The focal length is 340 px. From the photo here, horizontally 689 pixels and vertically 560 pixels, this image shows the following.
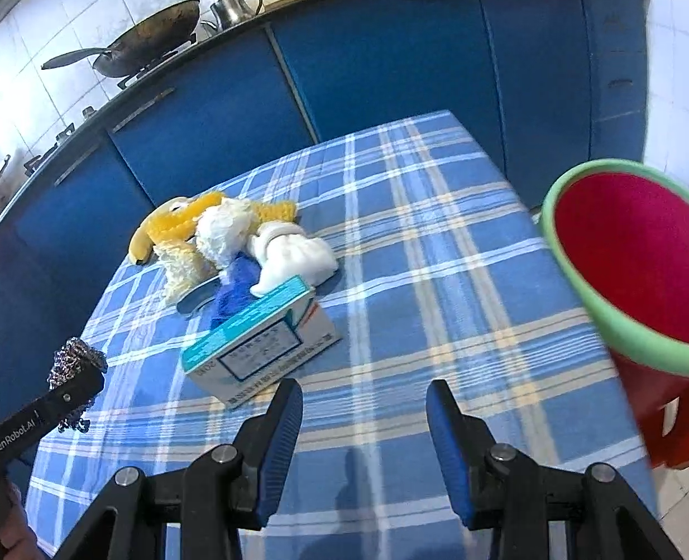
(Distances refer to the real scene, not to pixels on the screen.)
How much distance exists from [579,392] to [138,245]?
20.84 inches

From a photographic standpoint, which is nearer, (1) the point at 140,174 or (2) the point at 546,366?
(2) the point at 546,366

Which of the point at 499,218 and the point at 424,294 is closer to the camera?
the point at 424,294

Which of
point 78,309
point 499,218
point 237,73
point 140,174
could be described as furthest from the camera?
point 78,309

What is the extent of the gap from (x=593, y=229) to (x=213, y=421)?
42.5cm

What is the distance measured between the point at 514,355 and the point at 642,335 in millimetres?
94

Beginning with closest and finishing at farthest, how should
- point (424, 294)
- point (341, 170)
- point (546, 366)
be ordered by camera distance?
point (546, 366)
point (424, 294)
point (341, 170)

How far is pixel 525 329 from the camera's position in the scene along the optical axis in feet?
0.584

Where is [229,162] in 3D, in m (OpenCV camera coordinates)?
(-0.244, -0.250, 0.669)

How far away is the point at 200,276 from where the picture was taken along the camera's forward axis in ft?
0.993

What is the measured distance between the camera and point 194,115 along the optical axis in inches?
23.04

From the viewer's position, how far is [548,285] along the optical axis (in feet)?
0.630

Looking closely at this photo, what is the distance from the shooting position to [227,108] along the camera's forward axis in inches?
23.57

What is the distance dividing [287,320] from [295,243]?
7.5cm

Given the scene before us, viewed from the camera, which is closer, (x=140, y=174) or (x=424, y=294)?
(x=424, y=294)

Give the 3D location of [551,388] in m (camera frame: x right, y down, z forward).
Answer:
(0.107, 0.056, 0.148)

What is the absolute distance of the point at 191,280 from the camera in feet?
0.995

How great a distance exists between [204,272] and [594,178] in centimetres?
40.6

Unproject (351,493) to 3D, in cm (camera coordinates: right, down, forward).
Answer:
(0.2, 10.7, 14.9)

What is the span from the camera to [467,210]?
0.270m

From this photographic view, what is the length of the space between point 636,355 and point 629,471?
0.088 meters

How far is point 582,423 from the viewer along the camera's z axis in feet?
0.421

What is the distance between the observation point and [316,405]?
19.3 cm
